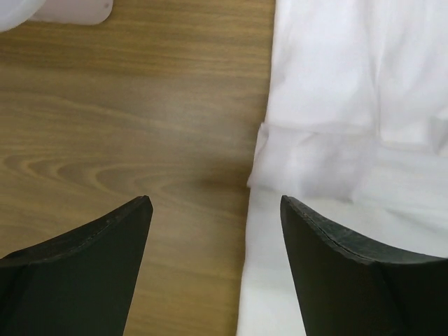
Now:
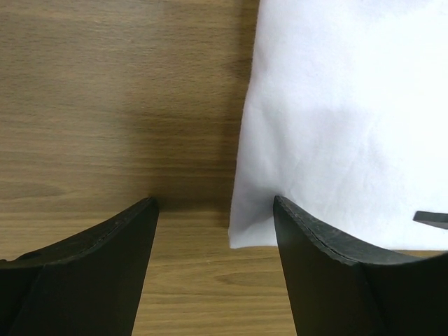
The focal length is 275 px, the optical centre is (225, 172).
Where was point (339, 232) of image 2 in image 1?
on the gripper
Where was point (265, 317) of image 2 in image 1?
out of view
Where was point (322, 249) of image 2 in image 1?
on the gripper
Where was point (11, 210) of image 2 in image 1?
out of view
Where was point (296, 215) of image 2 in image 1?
on the gripper
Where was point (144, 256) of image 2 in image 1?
on the gripper
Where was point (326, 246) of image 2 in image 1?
on the gripper
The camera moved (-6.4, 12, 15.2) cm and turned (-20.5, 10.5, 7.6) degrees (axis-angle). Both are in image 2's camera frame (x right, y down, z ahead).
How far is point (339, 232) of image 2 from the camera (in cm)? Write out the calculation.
Same point in image 1: it moves with the camera, so can't triangulate
Depth ≈ 9.1 cm
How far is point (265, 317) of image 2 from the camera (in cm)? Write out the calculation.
Same point in image 1: out of view, so can't triangulate
Depth ≈ 21.2 cm
